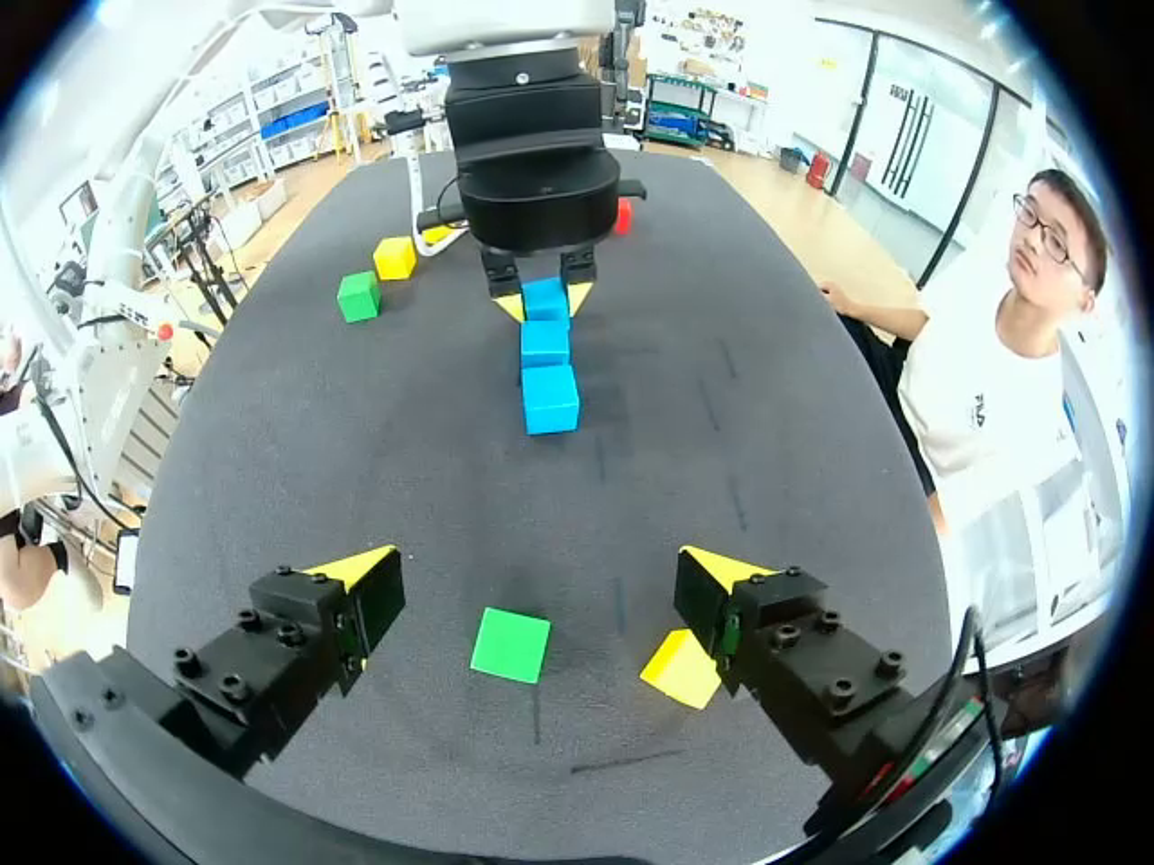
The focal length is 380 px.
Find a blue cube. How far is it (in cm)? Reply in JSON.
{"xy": [550, 397], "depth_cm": 21.7}
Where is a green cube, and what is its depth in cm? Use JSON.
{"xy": [511, 638], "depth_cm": 14.4}
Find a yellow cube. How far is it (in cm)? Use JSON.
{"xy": [393, 256], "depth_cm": 30.4}
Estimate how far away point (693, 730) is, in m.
0.14
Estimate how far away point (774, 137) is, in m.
2.92
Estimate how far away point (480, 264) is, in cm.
33.7
